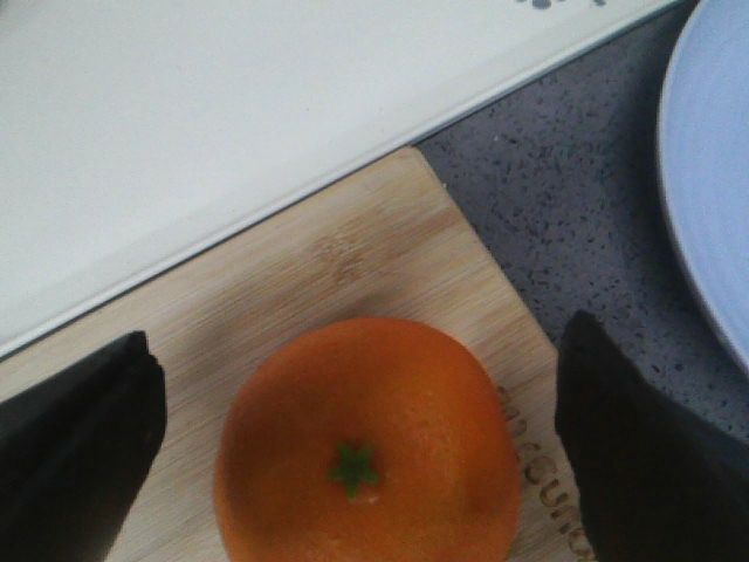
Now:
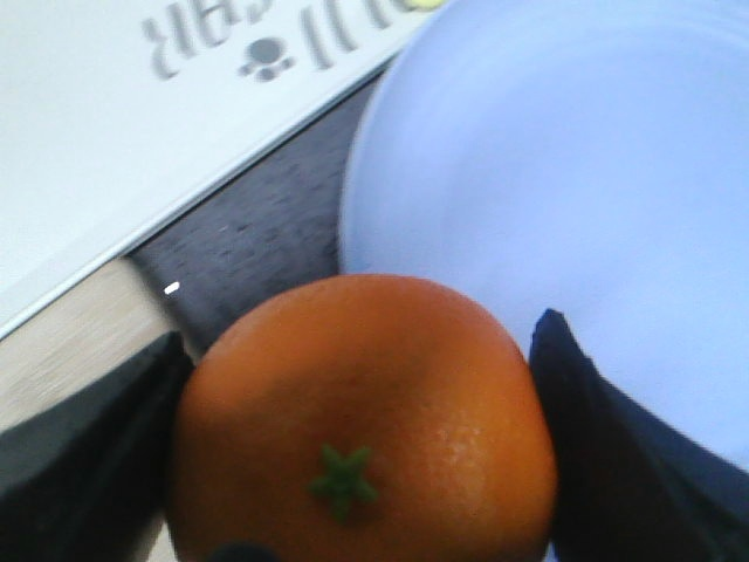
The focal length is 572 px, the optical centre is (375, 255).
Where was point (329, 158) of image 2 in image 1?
[600, 89]
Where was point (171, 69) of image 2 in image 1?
out of view
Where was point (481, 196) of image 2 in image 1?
out of view
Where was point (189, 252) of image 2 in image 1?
[463, 155]
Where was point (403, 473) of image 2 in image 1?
moved
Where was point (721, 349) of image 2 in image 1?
out of view
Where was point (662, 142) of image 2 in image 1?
out of view
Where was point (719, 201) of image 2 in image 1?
out of view
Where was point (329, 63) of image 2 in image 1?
[605, 3]
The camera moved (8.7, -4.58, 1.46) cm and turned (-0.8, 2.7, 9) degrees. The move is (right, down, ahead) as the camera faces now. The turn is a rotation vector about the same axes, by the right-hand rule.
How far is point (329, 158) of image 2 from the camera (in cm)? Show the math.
In image 1: (600, 89)
Lens distortion: small
Corrected for the turn = (600, 89) rotated by (0.8, -2.7, -9) degrees = (542, 52)
Parallax in x = 542 - 329 = 213 px
Pixels from centre = 542 - 375 = 167 px
Depth = (focal length * move right - pixels from centre * move ahead) / parallax = (572 * 8.7 - 167 * 1.46) / 213 = (4976.4 - 243.82) / 213 = 4732.58 / 213 = 22.2 cm
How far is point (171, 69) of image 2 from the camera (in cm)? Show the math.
In image 1: out of view, so can't triangulate
Depth ≈ 23.6 cm
